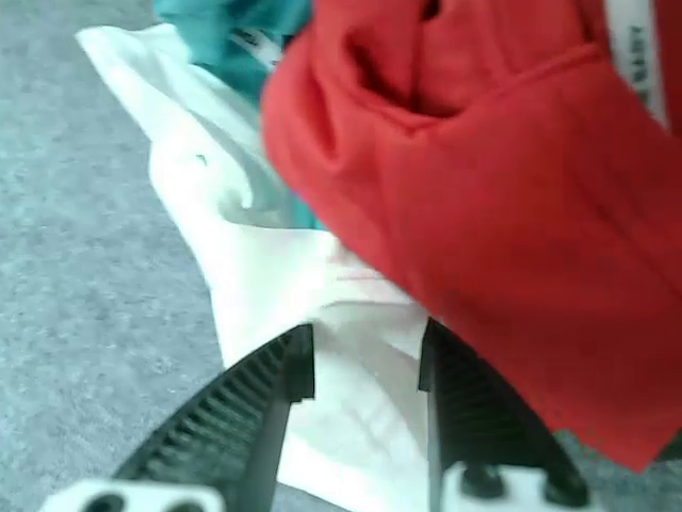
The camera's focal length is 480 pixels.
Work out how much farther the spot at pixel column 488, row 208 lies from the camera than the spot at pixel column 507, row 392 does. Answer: 2.8 centimetres
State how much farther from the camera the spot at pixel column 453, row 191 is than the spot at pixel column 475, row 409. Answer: 3.7 centimetres
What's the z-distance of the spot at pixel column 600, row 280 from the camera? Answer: 12.8 centimetres
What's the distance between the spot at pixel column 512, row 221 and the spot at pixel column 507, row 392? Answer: 4.8 centimetres
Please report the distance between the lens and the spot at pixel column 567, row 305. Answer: 13.2 centimetres
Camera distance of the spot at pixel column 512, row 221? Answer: 12.9 centimetres
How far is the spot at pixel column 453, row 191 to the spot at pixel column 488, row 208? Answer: 1.0 centimetres
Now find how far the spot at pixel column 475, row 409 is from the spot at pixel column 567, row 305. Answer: 5.4 centimetres
